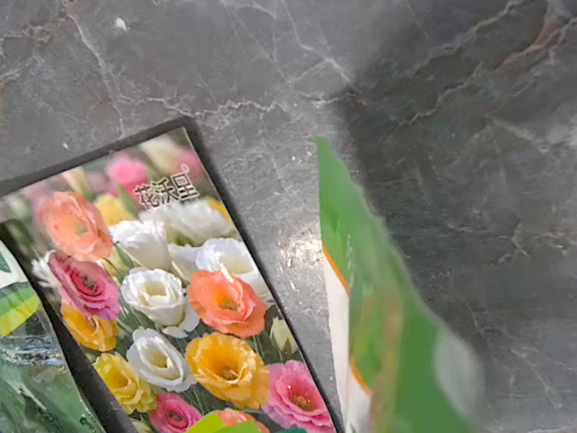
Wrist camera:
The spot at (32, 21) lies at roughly 17.7 cm from the camera.
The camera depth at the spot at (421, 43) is 11.8 cm.
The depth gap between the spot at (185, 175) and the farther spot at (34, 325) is 9.2 cm.
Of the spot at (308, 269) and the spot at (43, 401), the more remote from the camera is the spot at (43, 401).
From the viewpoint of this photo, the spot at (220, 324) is 20.5 cm away.
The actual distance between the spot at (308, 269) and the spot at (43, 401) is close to 20.9 cm.
